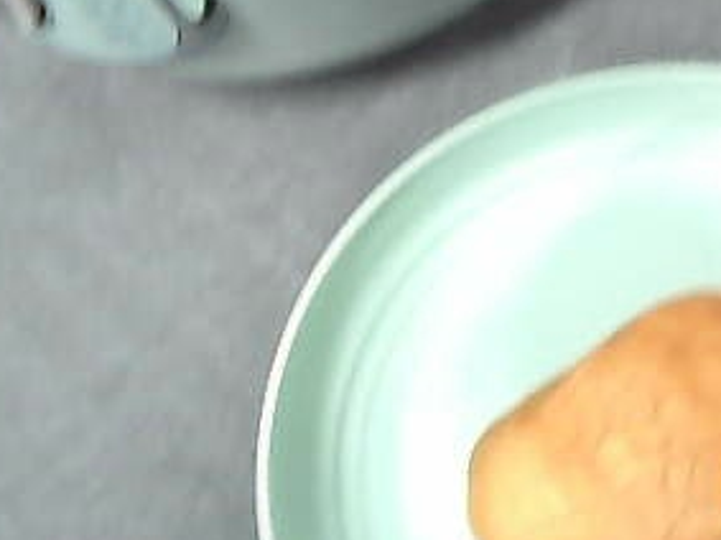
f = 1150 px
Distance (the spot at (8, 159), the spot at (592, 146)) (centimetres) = 19.5
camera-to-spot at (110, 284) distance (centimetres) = 35.6
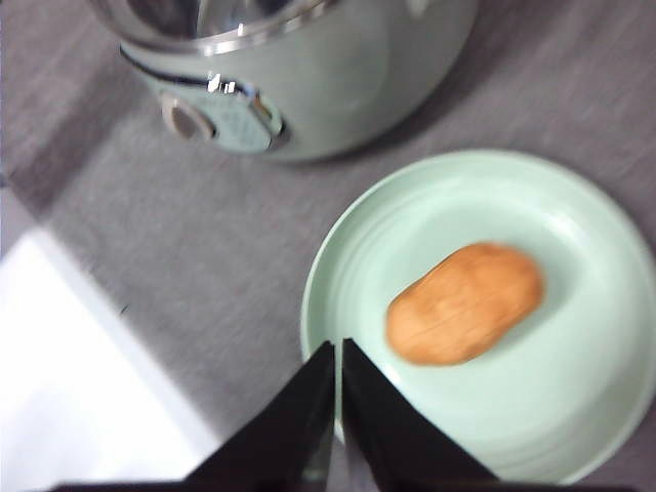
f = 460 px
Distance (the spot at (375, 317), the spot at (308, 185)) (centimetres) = 11.8
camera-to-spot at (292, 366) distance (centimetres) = 31.8
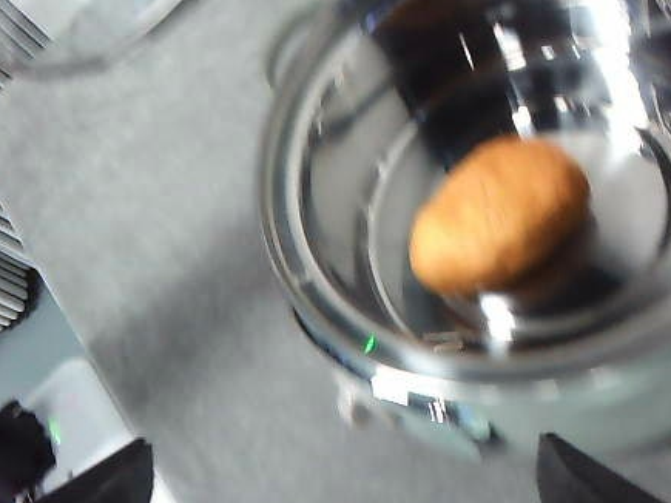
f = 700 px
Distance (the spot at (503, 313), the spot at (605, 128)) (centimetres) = 11.5
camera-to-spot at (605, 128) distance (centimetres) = 37.7
